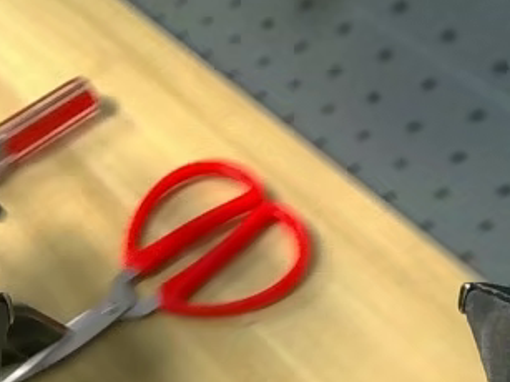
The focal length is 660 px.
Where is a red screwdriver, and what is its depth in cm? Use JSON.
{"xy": [32, 132], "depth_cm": 36.4}
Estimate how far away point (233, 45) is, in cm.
35.8
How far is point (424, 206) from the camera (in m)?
0.308
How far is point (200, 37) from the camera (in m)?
0.378
